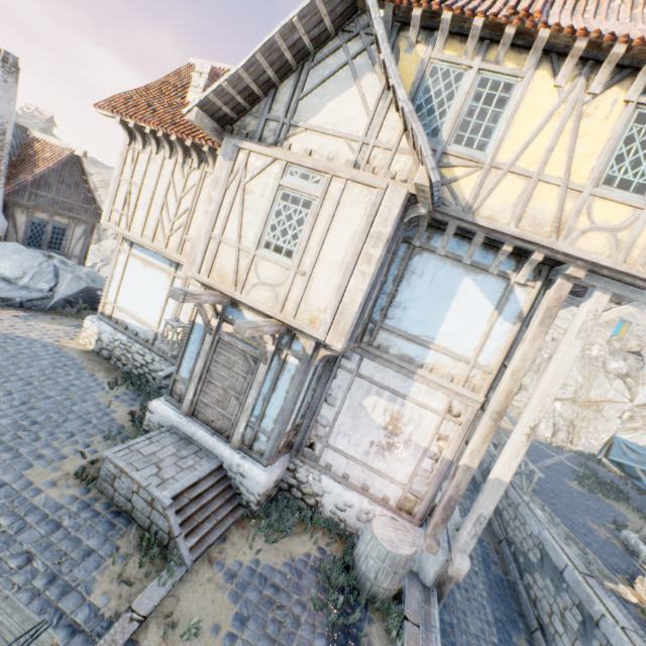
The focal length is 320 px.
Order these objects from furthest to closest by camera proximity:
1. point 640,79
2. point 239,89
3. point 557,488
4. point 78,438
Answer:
point 557,488, point 78,438, point 239,89, point 640,79

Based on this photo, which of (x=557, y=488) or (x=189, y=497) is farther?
(x=557, y=488)

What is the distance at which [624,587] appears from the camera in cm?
911

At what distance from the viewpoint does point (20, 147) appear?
1451 cm

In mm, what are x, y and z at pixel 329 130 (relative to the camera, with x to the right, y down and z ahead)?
(124, -3637, 6109)

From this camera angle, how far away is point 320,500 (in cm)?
725

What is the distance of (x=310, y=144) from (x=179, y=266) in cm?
540

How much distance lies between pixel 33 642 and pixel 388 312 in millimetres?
6180

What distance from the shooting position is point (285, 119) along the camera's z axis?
6430 millimetres

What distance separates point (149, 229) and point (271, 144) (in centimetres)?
464

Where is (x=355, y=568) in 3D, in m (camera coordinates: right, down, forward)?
(0.62, 4.62, 6.07)

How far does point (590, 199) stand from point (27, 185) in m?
19.0

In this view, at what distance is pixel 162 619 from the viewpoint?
4.46 meters

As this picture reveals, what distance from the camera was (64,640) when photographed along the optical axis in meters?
3.90

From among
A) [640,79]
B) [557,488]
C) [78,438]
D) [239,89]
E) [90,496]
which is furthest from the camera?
[557,488]

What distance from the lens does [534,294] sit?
6016mm

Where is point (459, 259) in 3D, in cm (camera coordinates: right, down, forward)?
(268, -124, 634)

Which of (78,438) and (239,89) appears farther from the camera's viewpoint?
(78,438)

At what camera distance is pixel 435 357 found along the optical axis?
660 cm

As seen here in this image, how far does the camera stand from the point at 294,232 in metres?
6.22

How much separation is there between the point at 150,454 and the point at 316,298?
439 centimetres

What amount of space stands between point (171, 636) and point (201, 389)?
13.3ft

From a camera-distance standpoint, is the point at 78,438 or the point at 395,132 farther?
the point at 78,438
